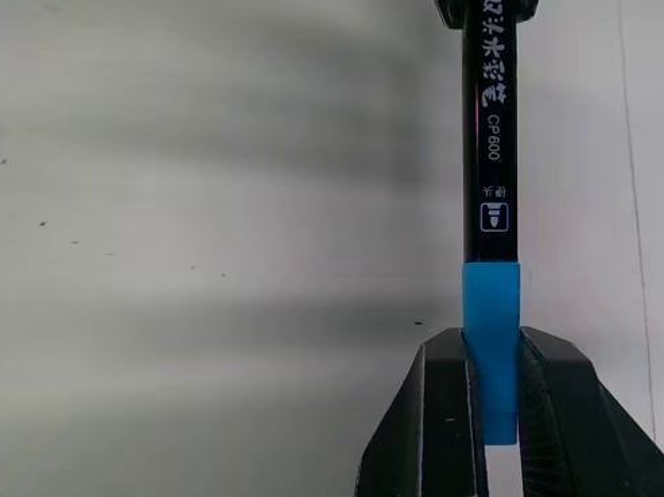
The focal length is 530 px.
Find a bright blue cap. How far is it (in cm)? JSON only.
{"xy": [492, 317], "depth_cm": 9.7}
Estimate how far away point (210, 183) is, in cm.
13.7
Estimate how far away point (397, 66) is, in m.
0.170
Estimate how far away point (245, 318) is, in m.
0.137
